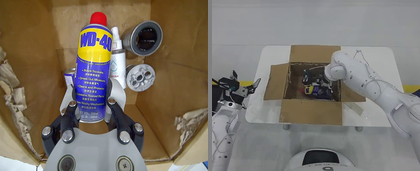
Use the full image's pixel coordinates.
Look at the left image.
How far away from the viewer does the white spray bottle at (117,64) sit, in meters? about 0.165 m
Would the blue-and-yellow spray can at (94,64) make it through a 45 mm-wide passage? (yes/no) no
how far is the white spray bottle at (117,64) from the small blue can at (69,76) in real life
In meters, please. about 0.106 m
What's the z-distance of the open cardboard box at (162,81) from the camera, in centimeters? about 13.6 cm
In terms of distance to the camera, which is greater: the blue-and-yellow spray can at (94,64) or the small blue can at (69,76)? the small blue can
